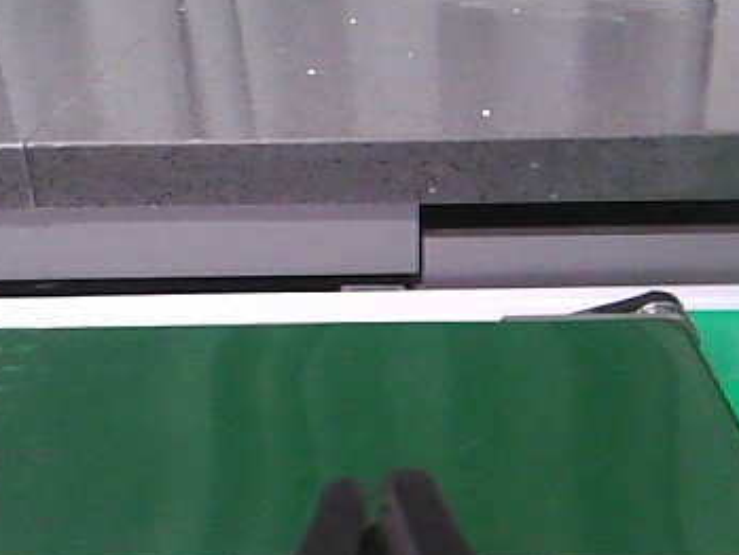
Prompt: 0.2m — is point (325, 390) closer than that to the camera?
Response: nope

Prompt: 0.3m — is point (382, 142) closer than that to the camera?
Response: nope

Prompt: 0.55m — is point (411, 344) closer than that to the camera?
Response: yep

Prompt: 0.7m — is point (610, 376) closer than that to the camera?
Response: yep

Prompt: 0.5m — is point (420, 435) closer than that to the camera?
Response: yep

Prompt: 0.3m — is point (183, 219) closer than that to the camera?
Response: nope

